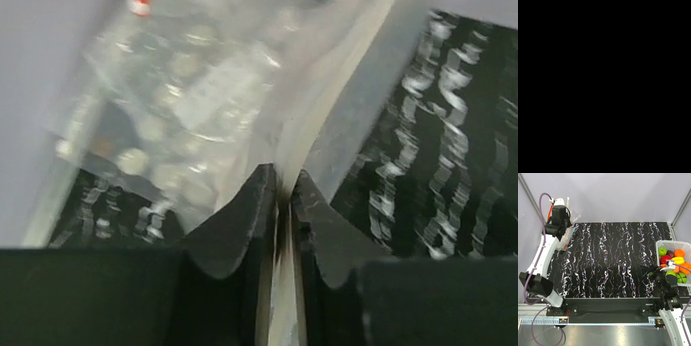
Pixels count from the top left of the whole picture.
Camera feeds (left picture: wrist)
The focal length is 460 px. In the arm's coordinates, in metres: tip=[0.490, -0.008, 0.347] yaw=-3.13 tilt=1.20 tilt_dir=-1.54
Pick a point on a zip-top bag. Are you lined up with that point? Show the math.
Zip-top bag: pixel (176, 118)
Spot straight below the gripper: (304, 249)
Error right in the picture ≈ -0.136 m
Error up in the picture ≈ 0.134 m
Picture right, in the arm's axes = (cos(yaw), sin(yaw)) = (cos(-3.13), sin(-3.13)) = (-1.000, -0.012)
Picture up, in the arm's axes = (-sin(yaw), cos(yaw)) = (0.012, -1.000)
Move = error right × picture right + error up × picture up = -0.136 × (-1.000, -0.012) + 0.134 × (0.012, -1.000) = (0.138, -0.132) m
Target = tip + move = (0.490, -0.008) + (0.138, -0.132) = (0.628, -0.140) m
Length of the move = √(0.138² + (-0.132)²) = 0.191 m
Lined up (within 0.02 m)? 0.191 ≥ 0.02, so no
